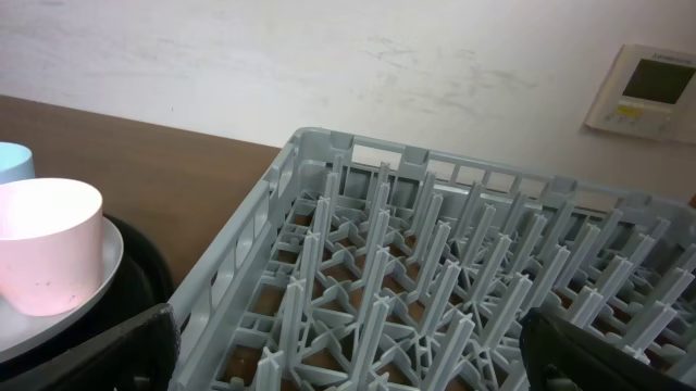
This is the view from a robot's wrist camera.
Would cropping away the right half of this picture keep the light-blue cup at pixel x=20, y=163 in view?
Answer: Yes.
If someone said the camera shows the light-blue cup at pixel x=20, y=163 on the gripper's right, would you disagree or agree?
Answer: Disagree.
